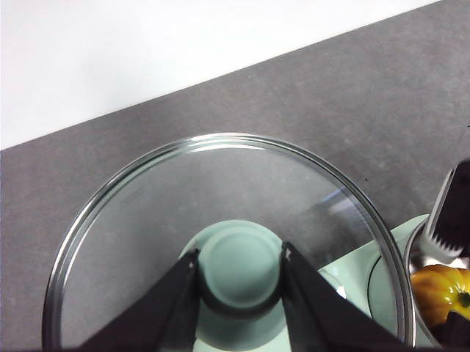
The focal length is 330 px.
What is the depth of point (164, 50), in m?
0.499
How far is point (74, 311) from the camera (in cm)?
39.4
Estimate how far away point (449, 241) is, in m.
0.301
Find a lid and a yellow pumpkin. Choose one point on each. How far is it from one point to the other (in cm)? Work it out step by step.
Lid: pixel (275, 190), depth ≈ 48.0 cm
Yellow pumpkin: pixel (441, 286), depth ≈ 31.5 cm
Difference in the image plane ≈ 16.3 cm
Depth difference = 48.0 - 31.5 = 16.5 cm
Straight-line distance = sqrt(difference in the image plane^2 + depth difference^2) = sqrt(16.3^2 + 16.5^2) = 23.2 cm
